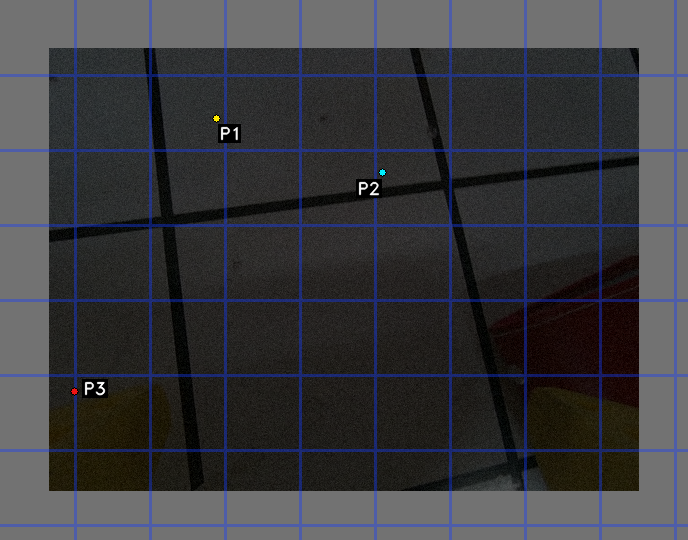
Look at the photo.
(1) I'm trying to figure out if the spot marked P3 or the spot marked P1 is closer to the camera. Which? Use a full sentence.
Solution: Between the spot marked P1 and the spot marked P3, the nearer to the camera turns out to be the spot marked P3.
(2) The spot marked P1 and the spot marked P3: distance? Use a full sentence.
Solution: Between the spot marked P1 and the spot marked P3, the distance is 10 cm.
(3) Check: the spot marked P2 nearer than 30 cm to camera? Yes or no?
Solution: Yes.
